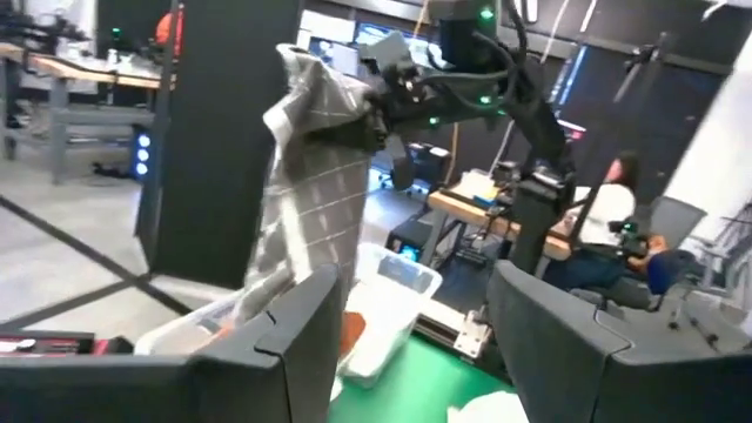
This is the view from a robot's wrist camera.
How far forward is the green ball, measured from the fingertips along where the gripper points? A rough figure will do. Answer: I don't see the green ball anywhere in the frame.
Is a checked towel in the frame? (Y/N) Answer: Y
